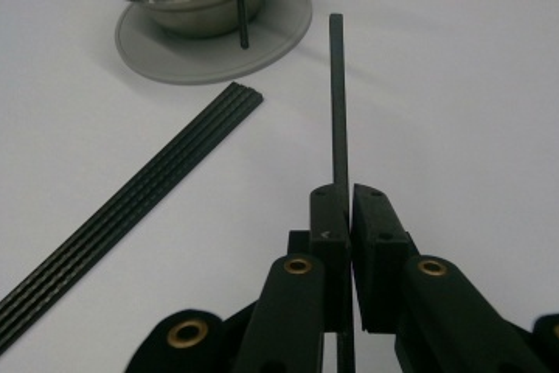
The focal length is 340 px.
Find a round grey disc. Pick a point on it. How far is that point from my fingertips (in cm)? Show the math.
Where the fingertips would meet: at (338, 206), depth ≈ 11.2 cm
Round grey disc: at (173, 59), depth ≈ 24.6 cm
Forward = object depth - fingertip depth = 24.6 - 11.2 = 13.4 cm
Right of the fingertips ≈ -11.0 cm
Down from the fingertips ≈ -9.9 cm
Straight-line distance = sqrt(forward^2 + right^2 + down^2) = sqrt(13.4^2 + (-11.0)^2 + (-9.9)^2) = 20.0 cm
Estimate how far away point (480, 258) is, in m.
0.163
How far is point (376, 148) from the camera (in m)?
0.200
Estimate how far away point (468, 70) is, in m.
0.229
